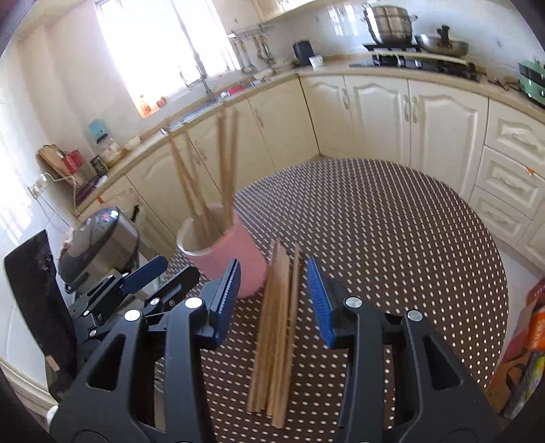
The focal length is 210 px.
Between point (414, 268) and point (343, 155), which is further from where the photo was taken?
point (343, 155)

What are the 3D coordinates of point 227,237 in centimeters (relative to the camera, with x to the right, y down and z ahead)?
(-4.8, 2.6, 21.5)

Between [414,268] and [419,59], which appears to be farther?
[419,59]

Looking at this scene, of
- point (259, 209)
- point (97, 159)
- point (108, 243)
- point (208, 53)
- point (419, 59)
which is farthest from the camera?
point (208, 53)

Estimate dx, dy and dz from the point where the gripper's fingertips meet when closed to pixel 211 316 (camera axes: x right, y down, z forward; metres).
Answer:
(-0.026, 0.005, -0.055)

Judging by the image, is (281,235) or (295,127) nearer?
(281,235)

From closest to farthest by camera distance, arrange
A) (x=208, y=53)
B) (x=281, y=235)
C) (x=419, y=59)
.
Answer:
(x=281, y=235) < (x=419, y=59) < (x=208, y=53)

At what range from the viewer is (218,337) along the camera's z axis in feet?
0.22

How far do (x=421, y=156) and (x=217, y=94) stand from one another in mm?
1445

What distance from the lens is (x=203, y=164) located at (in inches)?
45.17

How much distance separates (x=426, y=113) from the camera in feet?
2.25

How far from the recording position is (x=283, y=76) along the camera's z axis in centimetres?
118.9

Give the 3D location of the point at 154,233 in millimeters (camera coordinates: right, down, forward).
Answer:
(-724, 130, 1137)

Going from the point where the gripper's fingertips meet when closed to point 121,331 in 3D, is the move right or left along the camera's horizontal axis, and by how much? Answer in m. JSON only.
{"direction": "left", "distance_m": 0.058}

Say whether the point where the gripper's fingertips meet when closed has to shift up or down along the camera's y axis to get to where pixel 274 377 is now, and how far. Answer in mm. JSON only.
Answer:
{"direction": "down", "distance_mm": 137}

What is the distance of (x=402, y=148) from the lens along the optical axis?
3.081 ft

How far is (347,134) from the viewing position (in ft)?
4.07

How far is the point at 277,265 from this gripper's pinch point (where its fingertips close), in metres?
0.16

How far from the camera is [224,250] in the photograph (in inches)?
8.49

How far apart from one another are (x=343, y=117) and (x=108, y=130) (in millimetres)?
1617

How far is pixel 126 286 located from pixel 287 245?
0.23 metres

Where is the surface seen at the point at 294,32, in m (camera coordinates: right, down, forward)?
(0.193, -1.700, 1.446)

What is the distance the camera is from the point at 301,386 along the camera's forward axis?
0.16 m

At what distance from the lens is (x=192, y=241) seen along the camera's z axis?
0.807 ft

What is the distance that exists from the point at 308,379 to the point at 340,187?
30.9cm

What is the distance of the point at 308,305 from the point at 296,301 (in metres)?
0.02

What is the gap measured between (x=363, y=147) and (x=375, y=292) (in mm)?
1181
